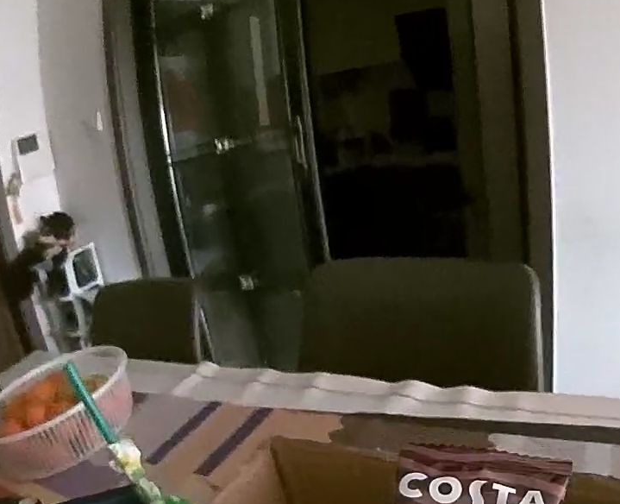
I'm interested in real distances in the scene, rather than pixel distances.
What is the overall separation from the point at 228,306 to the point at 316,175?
2.258 feet

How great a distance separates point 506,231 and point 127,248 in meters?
1.49

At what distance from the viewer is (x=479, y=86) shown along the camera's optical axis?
4.628ft

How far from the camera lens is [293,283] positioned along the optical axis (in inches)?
74.47

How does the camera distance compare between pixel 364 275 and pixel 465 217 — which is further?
pixel 465 217

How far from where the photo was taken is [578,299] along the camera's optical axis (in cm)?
121.0

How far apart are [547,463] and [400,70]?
1580mm

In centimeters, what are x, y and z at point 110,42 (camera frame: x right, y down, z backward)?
(-83.0, -86.7, -192.0)

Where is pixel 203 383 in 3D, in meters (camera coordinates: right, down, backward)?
(-0.161, 0.184, -0.765)

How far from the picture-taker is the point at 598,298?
1180 millimetres

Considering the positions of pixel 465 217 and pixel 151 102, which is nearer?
pixel 465 217

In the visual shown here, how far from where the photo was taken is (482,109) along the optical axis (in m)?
1.42

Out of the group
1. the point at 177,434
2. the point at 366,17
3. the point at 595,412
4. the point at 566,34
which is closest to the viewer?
the point at 595,412

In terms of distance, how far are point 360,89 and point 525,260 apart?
737 millimetres

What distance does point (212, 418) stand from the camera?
2.141ft

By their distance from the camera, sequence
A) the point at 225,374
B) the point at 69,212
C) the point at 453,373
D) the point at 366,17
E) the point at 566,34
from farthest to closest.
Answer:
the point at 69,212 > the point at 366,17 > the point at 566,34 > the point at 225,374 > the point at 453,373

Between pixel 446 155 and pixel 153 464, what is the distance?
1270 mm

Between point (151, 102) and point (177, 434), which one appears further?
point (151, 102)

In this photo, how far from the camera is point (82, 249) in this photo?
2199 mm

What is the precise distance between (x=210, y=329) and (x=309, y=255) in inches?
25.74

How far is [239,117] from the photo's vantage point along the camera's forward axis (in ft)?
5.97

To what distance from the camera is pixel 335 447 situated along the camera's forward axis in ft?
0.88

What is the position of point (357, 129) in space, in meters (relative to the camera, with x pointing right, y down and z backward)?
(0.131, -0.392, -1.666)
